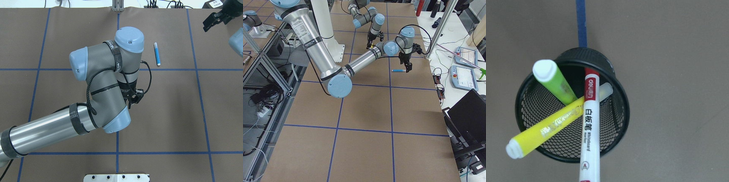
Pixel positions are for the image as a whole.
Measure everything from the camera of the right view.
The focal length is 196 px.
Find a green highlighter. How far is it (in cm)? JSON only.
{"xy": [558, 84], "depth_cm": 13.3}
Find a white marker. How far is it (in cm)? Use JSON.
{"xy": [589, 128], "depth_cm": 15.3}
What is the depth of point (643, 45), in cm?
22.7
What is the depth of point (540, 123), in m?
0.15
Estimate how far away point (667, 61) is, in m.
0.23
